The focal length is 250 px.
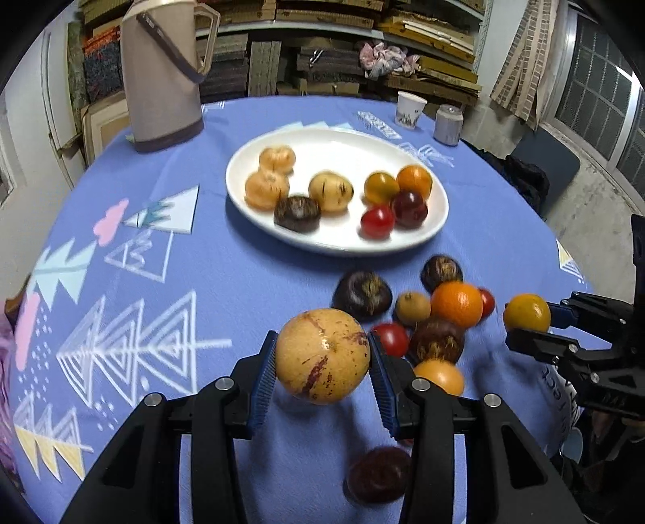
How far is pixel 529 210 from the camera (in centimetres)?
36.0

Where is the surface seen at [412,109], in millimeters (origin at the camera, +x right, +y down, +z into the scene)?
(206, -382, 456)

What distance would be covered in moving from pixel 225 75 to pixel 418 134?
1145 millimetres

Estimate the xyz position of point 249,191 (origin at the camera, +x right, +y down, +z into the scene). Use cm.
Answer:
(-7.1, -8.0, 22.1)

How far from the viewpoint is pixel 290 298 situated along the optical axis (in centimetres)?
19.7

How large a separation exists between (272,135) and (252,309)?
0.25 m

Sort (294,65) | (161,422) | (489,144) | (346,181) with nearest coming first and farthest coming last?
(161,422), (346,181), (294,65), (489,144)

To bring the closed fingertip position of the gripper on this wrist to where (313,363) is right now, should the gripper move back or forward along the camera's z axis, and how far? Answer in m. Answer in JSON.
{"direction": "back", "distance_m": 0.040}

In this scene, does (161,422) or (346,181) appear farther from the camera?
(346,181)

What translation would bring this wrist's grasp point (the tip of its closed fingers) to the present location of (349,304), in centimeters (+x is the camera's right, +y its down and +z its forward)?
(1.9, -1.3, 4.8)

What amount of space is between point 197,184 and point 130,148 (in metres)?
0.30

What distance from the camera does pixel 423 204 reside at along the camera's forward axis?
0.23 m

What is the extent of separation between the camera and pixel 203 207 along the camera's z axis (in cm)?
25.4

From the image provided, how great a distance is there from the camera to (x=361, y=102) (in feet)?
1.96

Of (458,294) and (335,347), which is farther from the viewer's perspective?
(458,294)

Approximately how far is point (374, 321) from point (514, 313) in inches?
4.21

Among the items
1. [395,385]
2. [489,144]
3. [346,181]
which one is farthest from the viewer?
[489,144]

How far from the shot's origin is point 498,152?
1228 millimetres

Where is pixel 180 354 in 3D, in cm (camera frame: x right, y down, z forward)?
(-10.6, 5.9, 15.5)

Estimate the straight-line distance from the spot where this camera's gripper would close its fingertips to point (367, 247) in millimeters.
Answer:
87

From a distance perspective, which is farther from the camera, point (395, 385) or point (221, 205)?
point (221, 205)

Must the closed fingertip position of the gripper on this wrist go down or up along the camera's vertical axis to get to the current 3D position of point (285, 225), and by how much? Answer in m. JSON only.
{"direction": "up", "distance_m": 0.079}

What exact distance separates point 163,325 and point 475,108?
2036 millimetres

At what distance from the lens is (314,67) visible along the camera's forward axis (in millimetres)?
1004

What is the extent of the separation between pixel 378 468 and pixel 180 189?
35.0 cm

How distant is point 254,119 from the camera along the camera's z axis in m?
0.43

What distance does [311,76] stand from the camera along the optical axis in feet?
3.44
